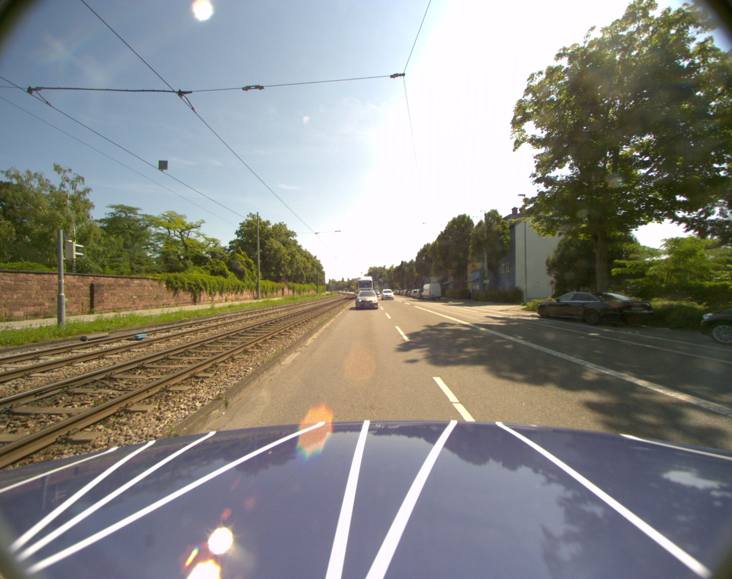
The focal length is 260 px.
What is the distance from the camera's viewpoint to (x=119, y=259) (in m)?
61.6

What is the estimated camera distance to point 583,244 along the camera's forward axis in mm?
19152

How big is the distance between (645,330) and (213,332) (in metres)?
17.4

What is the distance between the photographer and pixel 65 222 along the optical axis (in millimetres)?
24303

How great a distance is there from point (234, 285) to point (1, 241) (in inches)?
891

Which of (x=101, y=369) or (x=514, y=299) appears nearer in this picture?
(x=101, y=369)

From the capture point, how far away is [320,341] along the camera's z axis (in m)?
8.38

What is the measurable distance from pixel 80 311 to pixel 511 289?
123 ft

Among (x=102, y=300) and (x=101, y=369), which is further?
(x=102, y=300)

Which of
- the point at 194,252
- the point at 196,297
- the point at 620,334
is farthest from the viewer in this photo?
the point at 194,252

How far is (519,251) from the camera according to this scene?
3086 centimetres

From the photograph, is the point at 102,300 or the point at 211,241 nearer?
the point at 102,300

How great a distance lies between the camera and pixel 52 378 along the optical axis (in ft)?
16.5

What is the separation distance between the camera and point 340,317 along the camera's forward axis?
15.5m

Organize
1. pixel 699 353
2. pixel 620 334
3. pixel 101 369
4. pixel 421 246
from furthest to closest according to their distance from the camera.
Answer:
pixel 421 246 > pixel 620 334 > pixel 699 353 > pixel 101 369

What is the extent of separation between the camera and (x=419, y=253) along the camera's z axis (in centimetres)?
6278

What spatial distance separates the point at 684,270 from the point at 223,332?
22461 mm

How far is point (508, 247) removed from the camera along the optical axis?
33.0 m

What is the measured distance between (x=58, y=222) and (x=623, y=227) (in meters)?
44.5

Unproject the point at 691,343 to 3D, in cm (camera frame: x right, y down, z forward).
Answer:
(991, 157, 787)

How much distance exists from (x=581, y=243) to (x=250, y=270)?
110ft

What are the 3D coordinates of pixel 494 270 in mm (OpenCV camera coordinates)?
(15624, -2615, 31506)

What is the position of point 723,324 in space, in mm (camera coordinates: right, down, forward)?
(9988, 915, 7210)
